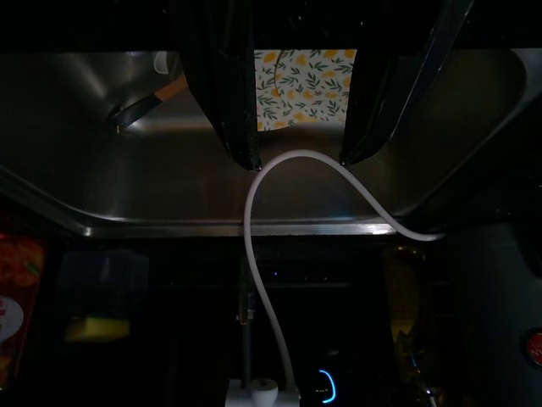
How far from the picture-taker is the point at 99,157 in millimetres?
485

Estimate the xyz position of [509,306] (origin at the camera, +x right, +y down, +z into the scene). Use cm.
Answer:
(28.6, 11.6, 39.7)

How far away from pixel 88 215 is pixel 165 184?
0.119 metres

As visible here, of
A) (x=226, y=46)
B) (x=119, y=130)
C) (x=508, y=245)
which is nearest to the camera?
(x=226, y=46)

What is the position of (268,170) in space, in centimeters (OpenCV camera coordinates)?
(-0.4, -5.9, 51.6)

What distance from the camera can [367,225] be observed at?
0.516 metres

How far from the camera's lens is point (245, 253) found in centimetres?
51.9

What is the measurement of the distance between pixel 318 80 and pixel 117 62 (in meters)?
0.269

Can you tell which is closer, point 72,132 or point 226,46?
point 226,46

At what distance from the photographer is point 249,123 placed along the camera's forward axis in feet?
0.283

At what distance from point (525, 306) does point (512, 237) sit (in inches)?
3.32

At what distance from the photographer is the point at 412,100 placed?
7.4cm

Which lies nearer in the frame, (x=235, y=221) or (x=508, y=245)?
(x=508, y=245)

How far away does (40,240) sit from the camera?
1.418ft

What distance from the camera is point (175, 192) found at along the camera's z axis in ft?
1.746

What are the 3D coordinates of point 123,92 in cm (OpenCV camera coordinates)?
(-20.9, -16.6, 47.6)

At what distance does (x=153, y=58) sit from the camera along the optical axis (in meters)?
0.433

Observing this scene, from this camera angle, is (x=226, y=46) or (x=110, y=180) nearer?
(x=226, y=46)

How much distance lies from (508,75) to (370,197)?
0.774 feet

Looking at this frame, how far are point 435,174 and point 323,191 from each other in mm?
166

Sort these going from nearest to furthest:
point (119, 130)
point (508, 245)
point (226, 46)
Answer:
point (226, 46) < point (508, 245) < point (119, 130)

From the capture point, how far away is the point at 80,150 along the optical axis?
1.487 feet

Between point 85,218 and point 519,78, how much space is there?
511mm
